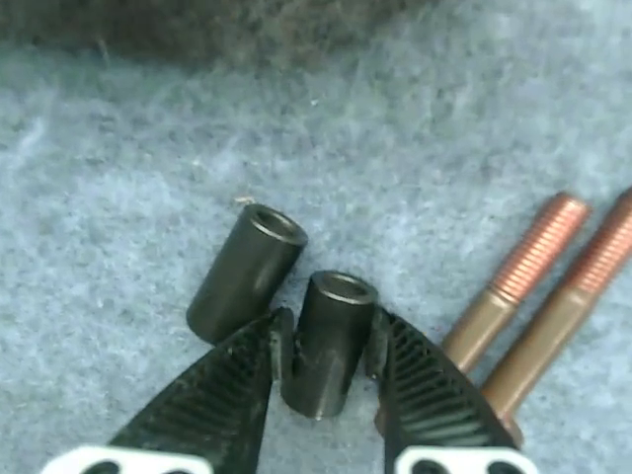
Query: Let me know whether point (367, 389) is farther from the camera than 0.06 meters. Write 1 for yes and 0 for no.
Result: 1
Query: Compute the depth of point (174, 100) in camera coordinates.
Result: 0.110 meters
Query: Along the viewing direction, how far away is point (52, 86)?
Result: 0.113 meters
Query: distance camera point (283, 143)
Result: 0.110 meters
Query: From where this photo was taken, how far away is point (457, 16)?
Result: 0.098 meters
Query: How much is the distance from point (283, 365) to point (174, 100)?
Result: 0.071 meters
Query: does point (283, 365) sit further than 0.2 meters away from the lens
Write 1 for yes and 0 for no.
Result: 0
